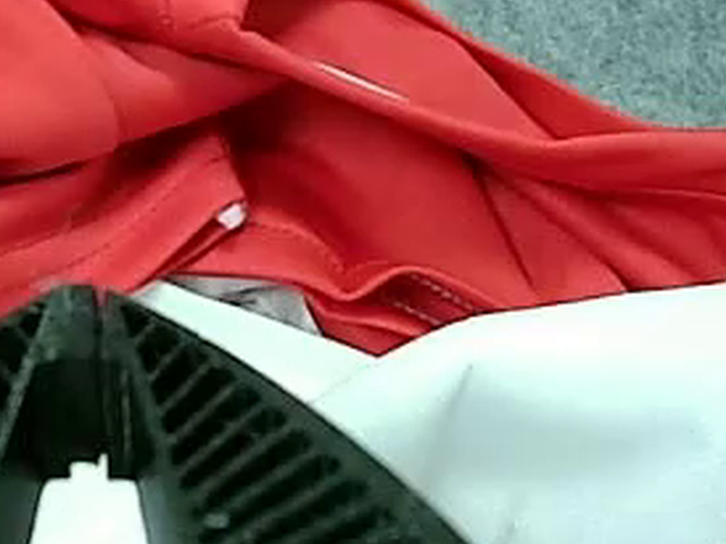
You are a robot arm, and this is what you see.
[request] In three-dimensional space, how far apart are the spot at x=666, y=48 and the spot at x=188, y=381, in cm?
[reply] Looks like 29 cm.
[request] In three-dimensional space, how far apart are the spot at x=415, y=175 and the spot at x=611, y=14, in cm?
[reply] Looks like 12 cm.
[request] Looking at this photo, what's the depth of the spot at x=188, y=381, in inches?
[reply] Around 5 in.
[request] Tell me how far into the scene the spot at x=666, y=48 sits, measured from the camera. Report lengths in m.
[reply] The spot at x=666, y=48 sits about 0.37 m away.
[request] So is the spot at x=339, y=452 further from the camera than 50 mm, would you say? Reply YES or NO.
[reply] YES
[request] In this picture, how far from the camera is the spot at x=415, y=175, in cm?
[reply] The spot at x=415, y=175 sits about 29 cm away.
